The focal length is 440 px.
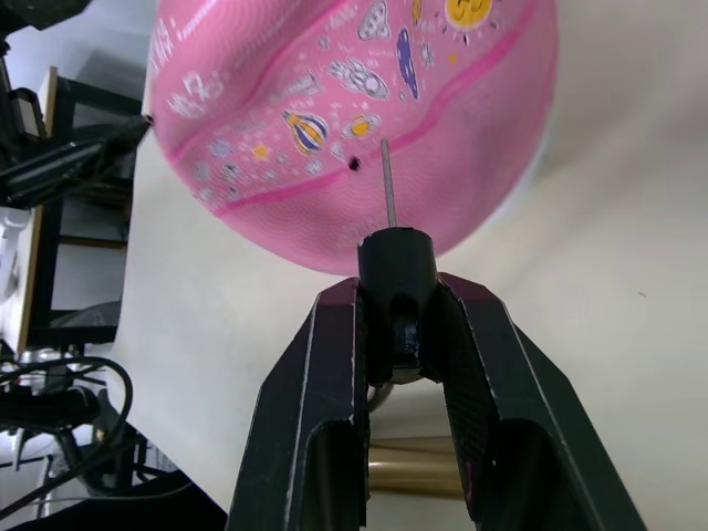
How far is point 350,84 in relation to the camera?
17.4 centimetres

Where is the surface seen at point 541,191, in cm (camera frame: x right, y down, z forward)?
(8.7, -3.0, 19.7)

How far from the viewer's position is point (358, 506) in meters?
0.07

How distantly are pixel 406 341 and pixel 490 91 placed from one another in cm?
8.7

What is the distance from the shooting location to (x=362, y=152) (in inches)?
7.25

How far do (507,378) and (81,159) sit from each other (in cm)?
19.9

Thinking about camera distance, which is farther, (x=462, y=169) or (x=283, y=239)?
(x=283, y=239)

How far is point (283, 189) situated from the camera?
20.2cm

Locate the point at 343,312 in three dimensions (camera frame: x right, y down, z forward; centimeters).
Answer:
(-0.2, 1.0, 8.0)

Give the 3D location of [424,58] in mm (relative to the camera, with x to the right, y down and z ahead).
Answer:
(22, -61, 132)

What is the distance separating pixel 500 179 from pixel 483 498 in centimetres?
11.5

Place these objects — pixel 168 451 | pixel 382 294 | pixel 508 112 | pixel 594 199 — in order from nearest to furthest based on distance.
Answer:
pixel 382 294 → pixel 508 112 → pixel 594 199 → pixel 168 451

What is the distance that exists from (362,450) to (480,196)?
11.8cm

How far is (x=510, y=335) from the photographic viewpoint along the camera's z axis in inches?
2.78

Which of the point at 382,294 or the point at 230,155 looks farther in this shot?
the point at 230,155

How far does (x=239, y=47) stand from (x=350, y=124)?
0.172 ft

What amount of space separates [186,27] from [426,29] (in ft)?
0.30

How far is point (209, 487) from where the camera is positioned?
392 mm

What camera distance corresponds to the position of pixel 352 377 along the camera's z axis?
0.07m

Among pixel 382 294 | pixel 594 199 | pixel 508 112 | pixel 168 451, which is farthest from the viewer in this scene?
pixel 168 451

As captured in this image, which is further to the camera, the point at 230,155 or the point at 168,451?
the point at 168,451

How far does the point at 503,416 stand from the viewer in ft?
0.20

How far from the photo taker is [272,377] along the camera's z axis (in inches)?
2.67
